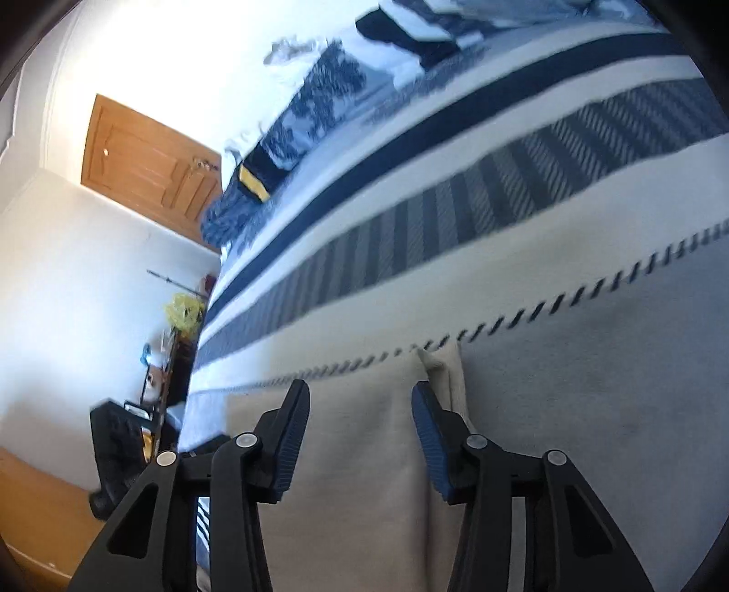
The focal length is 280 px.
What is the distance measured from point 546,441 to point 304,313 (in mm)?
289

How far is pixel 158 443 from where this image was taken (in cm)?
114.9

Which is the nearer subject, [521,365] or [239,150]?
[521,365]

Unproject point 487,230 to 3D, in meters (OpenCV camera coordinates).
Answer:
(0.096, -0.063, 0.190)

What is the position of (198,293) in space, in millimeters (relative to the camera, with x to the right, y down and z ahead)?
(-1396, -184, 2125)

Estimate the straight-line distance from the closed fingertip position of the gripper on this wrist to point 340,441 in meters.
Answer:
0.05

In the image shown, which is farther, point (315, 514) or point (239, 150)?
point (239, 150)

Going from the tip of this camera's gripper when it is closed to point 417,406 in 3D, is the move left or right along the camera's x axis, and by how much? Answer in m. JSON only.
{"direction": "right", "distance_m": 0.022}

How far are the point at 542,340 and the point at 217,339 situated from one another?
2.251 ft

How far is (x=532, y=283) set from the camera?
151mm

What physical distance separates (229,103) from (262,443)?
1987mm

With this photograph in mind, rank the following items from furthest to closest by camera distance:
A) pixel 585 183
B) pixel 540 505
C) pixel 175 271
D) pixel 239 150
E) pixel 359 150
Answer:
pixel 175 271, pixel 239 150, pixel 359 150, pixel 585 183, pixel 540 505

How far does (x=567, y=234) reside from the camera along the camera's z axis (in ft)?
0.46

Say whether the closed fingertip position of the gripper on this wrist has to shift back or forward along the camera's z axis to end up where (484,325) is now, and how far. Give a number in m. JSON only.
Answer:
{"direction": "forward", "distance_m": 0.038}

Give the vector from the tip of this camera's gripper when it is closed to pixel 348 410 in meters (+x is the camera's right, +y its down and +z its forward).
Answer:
(-0.008, 0.022, 0.034)

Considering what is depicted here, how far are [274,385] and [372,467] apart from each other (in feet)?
0.70

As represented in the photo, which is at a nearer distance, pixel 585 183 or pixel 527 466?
pixel 527 466

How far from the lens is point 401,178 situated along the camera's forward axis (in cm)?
30.4

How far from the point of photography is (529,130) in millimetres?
185

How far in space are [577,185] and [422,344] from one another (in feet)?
0.56

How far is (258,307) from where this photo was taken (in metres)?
0.48

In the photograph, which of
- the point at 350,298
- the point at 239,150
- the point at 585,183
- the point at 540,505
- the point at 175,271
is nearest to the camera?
the point at 540,505

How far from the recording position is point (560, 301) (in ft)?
0.44

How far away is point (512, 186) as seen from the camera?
18.4cm

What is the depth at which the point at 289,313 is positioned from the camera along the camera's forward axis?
1.214ft

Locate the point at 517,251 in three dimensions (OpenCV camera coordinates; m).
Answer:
(0.107, -0.043, 0.166)

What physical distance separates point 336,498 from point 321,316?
0.20m
